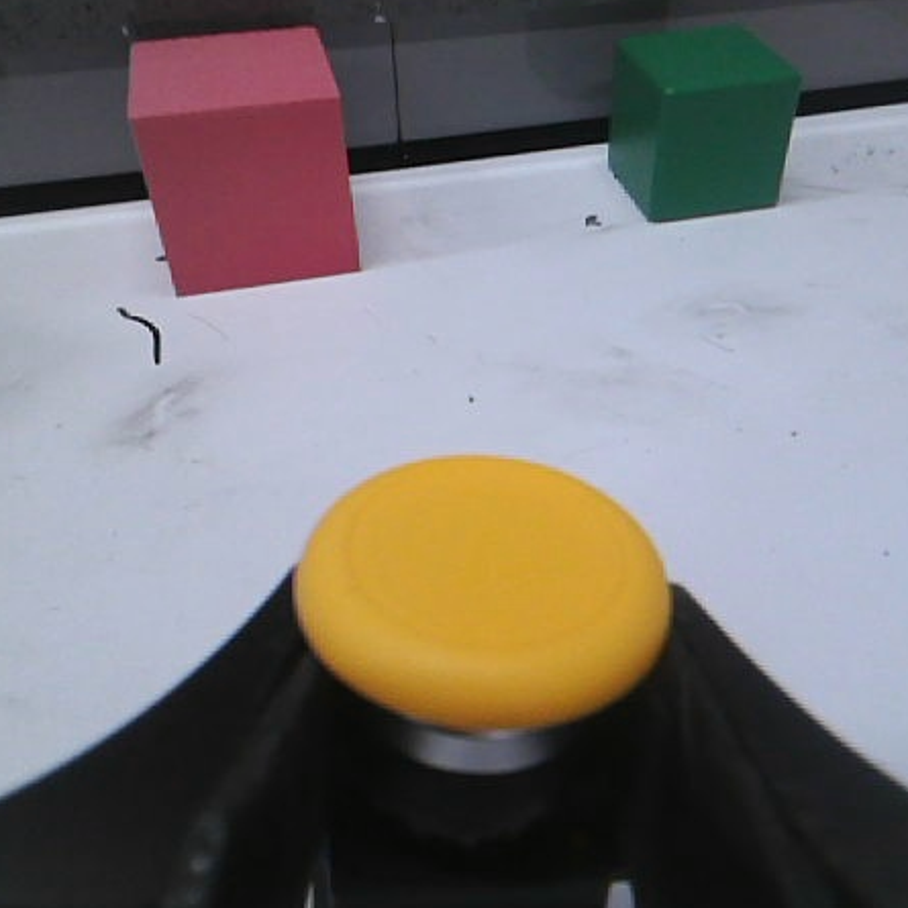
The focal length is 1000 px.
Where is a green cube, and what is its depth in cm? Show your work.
Pixel: (704, 107)
Edges: (704, 29), (704, 213)
Size in the image = 213 - 29 = 184 px
True size ≈ 6.5 cm
Depth = focal length × true size / size in the image = 1000 × 6.5 / 184 = 35.3 cm
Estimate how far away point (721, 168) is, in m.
0.344
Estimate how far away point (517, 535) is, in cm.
10.7
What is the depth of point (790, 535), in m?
0.238
